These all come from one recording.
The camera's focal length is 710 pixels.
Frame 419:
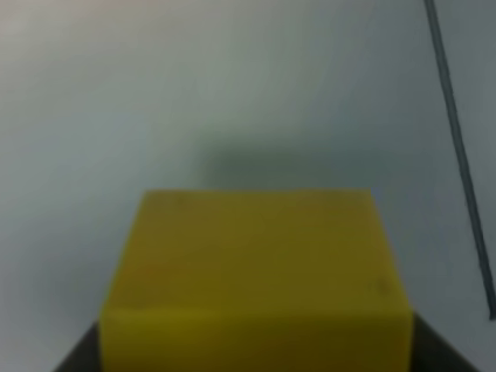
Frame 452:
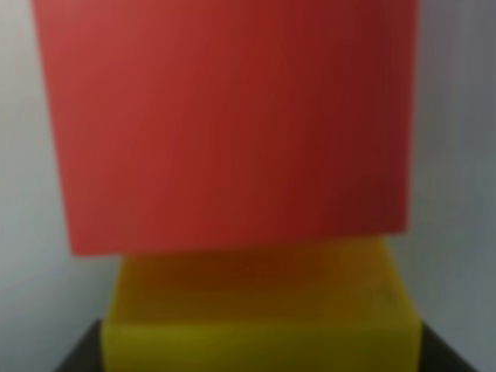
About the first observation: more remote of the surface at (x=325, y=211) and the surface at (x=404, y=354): surface at (x=325, y=211)
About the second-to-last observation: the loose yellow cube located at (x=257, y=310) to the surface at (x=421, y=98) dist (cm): 9
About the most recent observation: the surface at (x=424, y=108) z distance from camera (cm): 12
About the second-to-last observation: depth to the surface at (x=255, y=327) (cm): 10
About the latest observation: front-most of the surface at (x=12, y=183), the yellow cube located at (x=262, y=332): yellow cube located at (x=262, y=332)
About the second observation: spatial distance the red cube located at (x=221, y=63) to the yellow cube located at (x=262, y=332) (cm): 4
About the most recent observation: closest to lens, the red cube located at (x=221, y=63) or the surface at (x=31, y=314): red cube located at (x=221, y=63)
